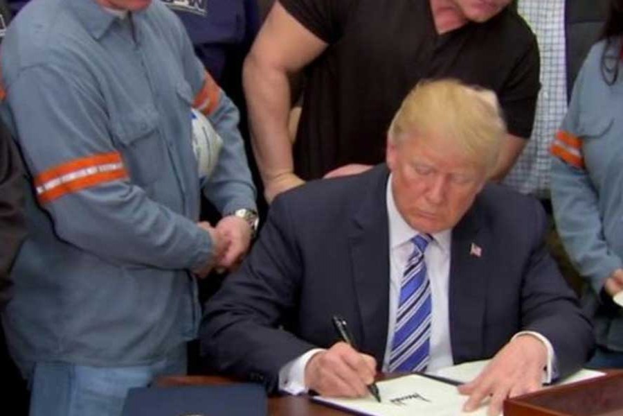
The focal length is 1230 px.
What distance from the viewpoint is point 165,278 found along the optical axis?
2.54m

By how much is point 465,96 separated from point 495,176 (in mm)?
749

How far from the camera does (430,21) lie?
3.03 m

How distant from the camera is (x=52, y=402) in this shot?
2453mm

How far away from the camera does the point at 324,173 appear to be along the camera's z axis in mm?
3182

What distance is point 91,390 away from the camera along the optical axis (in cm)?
243

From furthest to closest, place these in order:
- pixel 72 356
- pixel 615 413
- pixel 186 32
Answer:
1. pixel 186 32
2. pixel 72 356
3. pixel 615 413

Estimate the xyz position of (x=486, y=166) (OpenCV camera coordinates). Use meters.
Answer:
(0.35, -0.08, 2.43)

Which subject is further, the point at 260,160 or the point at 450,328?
the point at 260,160

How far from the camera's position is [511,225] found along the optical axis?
8.55ft

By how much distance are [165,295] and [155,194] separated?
211 mm

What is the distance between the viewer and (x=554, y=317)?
97.3 inches

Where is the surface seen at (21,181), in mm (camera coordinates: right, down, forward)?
(-533, -49, 2260)

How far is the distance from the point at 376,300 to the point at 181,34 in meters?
0.75

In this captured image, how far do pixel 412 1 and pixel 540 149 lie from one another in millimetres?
594

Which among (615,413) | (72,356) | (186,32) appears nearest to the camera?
(615,413)

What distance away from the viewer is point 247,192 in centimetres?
284

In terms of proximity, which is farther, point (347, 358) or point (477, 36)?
point (477, 36)

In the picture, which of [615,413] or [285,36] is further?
[285,36]

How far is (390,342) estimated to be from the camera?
247 centimetres

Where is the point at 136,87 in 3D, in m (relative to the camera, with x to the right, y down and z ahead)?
(-0.35, -0.24, 2.45)

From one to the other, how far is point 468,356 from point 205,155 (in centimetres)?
73

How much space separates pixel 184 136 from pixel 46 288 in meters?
0.43
